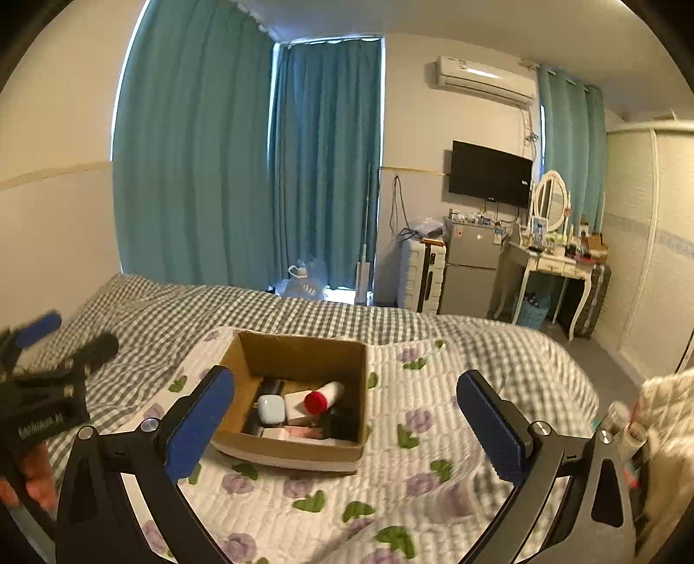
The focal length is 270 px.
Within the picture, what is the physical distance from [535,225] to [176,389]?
232.9 cm

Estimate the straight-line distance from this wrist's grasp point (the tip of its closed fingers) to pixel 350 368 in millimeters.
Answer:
336

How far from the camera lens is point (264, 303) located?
69.2 cm

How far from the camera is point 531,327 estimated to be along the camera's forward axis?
1.750 meters

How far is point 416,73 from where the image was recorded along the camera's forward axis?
1.649m

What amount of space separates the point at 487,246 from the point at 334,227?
1.254 metres

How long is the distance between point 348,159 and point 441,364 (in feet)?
6.646

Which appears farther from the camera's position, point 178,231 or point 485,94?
point 485,94

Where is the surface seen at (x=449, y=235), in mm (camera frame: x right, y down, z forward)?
(717, -392, 1751)

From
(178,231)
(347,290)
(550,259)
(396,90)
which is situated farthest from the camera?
(347,290)

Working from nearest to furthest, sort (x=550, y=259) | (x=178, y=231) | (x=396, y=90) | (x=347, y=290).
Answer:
(x=178, y=231)
(x=550, y=259)
(x=396, y=90)
(x=347, y=290)

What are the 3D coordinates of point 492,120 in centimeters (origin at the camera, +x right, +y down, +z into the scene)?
(121.4, -142.6, 165.1)

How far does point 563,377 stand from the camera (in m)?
0.342

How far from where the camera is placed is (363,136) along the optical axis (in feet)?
6.433

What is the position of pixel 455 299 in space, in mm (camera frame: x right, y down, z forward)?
(803, 57, 1869)

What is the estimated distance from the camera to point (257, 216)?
1998 millimetres

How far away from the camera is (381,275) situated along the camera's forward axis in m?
2.333

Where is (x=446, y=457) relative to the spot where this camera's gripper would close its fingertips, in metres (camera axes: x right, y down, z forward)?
(0.128, 0.179, 0.152)

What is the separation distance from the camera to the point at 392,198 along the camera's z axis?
2.076 meters

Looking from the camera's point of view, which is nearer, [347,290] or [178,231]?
[178,231]

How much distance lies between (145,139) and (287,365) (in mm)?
1159

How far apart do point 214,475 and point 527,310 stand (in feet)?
7.040

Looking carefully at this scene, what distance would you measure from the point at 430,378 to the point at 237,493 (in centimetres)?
36.3

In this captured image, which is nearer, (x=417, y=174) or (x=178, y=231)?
(x=178, y=231)

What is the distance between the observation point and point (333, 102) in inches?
74.25

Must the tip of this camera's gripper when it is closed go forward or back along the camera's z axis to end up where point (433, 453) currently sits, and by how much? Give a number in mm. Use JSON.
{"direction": "forward", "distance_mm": 172}

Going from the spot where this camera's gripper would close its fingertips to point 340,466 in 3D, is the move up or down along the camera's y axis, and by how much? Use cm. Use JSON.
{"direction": "down", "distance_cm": 19.5}
